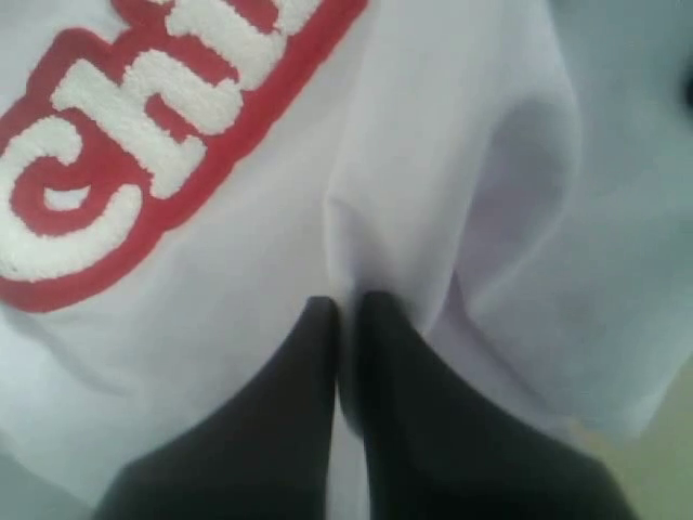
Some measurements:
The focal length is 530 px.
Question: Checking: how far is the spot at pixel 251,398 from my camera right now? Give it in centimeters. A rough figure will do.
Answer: Depth: 8 cm.

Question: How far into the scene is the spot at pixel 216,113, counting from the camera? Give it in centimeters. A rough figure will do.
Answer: 19 cm.

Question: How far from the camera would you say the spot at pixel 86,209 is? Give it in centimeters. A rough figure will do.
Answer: Roughly 19 cm.

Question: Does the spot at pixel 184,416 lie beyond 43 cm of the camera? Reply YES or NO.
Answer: NO

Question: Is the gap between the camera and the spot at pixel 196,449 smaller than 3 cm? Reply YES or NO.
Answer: NO

